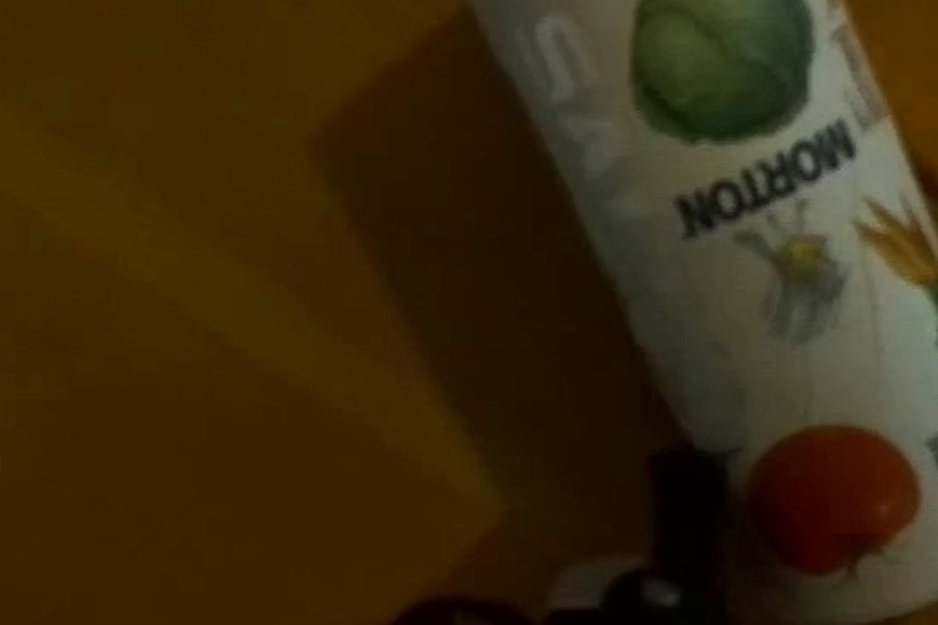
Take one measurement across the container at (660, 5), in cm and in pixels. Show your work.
Actual span: about 3.7 cm
Opposite edges: (625, 308), (912, 175)
Span in the image = sqrt((912 - 625)^2 + (308 - 175)^2) = 316 px
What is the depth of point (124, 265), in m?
0.20
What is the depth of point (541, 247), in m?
0.19
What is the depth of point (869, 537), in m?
0.15
